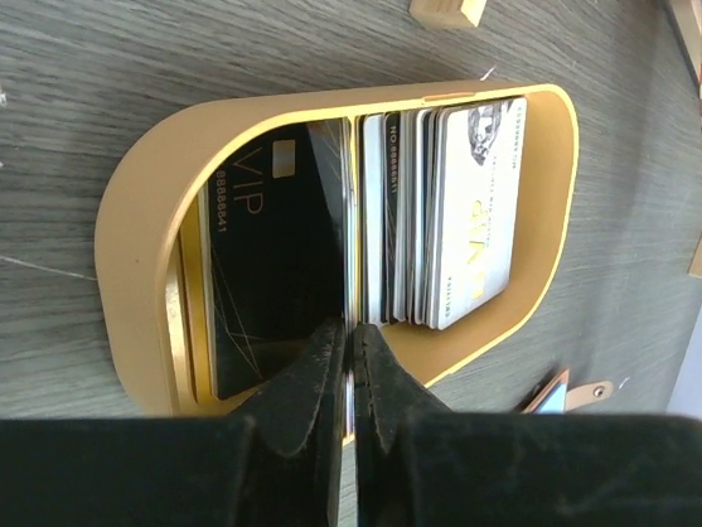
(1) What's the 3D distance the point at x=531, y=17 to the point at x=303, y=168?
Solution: 161 mm
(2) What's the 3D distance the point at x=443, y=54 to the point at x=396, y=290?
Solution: 96 mm
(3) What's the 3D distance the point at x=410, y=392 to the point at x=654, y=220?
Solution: 477 mm
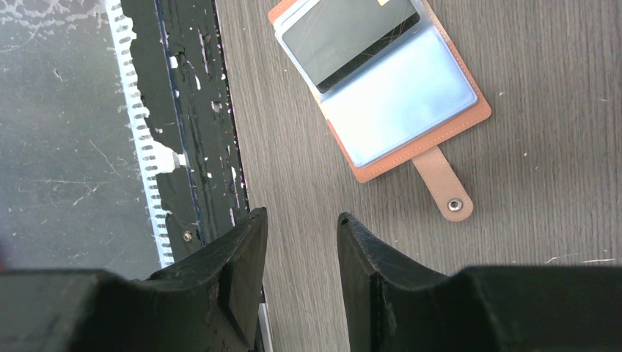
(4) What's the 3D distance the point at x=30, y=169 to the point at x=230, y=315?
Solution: 484 mm
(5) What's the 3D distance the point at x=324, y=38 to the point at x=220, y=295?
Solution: 209 mm
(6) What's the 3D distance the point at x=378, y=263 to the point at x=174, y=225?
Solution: 303 mm
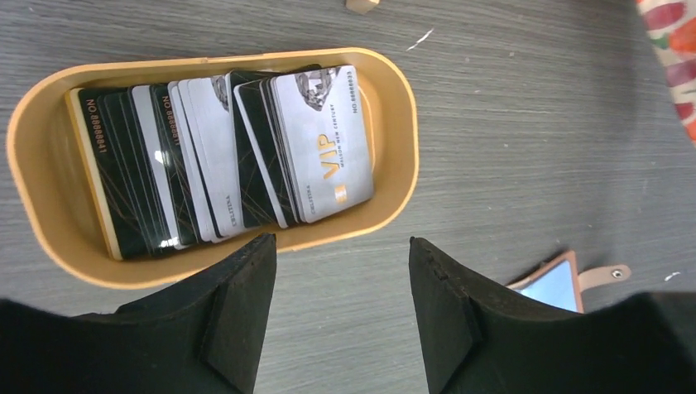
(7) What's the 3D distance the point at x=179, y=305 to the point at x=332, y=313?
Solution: 200 mm
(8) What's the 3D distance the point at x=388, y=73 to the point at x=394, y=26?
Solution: 56 mm
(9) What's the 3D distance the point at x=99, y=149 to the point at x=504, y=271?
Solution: 315 mm
